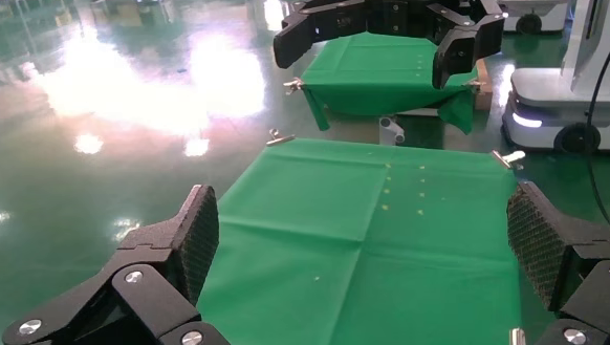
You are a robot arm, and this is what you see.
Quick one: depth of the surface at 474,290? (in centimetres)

72.5

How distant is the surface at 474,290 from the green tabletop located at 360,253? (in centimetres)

20.0

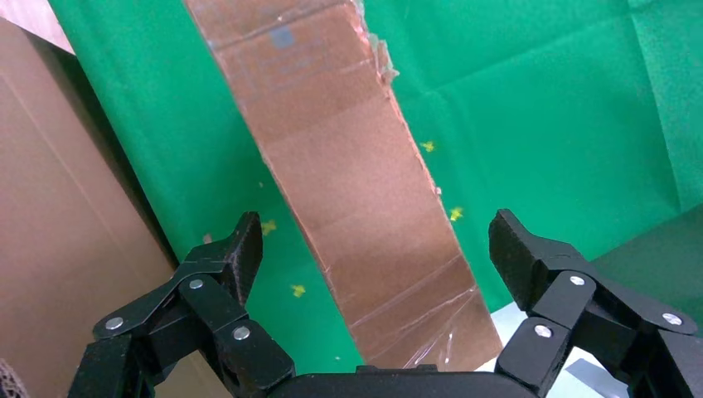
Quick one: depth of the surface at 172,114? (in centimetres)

32.4

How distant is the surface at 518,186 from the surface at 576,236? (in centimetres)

11.1

